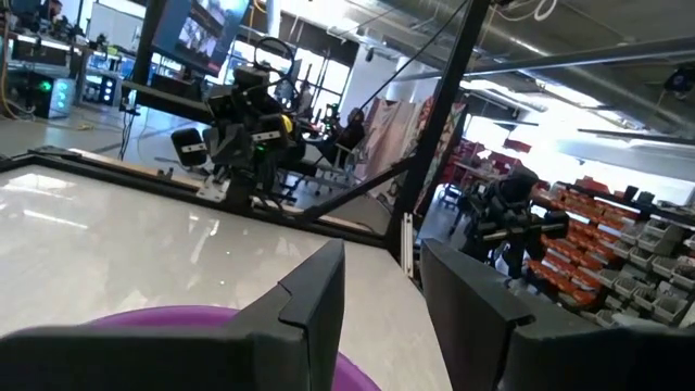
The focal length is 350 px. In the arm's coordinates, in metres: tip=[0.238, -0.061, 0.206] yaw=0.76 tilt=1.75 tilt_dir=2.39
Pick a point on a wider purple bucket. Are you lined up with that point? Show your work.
Wider purple bucket: pixel (185, 315)
Where the gripper would land if it went straight down: below the image
Offset right in the image ≈ -0.068 m
Offset up in the image ≈ 0.041 m
Image right, in the arm's axes = (cos(yaw), sin(yaw)) = (cos(0.76), sin(0.76)) = (0.725, 0.689)
Image up, in the arm's axes = (-sin(yaw), cos(yaw)) = (-0.689, 0.725)
Move = offset right × image right + offset up × image up = -0.068 × (0.725, 0.689) + 0.041 × (-0.689, 0.725) = (-0.078, -0.017) m
New position = tip + move = (0.238, -0.061) + (-0.078, -0.017) = (0.160, -0.078) m
Length of the move = √((-0.078)² + (-0.017)²) = 0.080 m
Lined up (within 0.02 m)? 0.080 ≥ 0.02, so no
